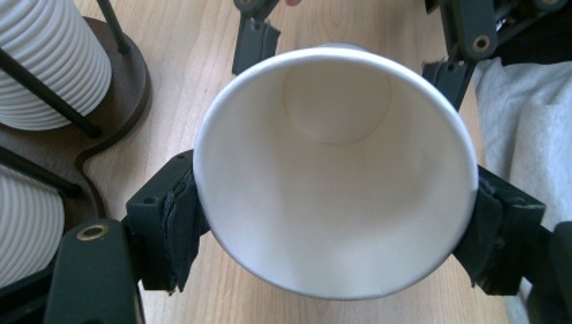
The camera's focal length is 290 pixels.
Operator: What's the depth to the dark holder seen at 128,74?
Robot: 19.8 centimeters
Operator: am i right that pixel 521,303 is further from camera than pixel 499,126
Write 1 for yes and 0 for no.
Robot: 0
Operator: How much extra distance from the camera does pixel 22,123 have compared with pixel 493,277?
Robot: 9.9 centimeters
Operator: Is pixel 163,257 more remote from the camera than pixel 60,77? Write 1 for yes and 0 for no.
Robot: 0
Operator: Distance of pixel 22,38 from the lens?
Robot: 12.7 centimeters
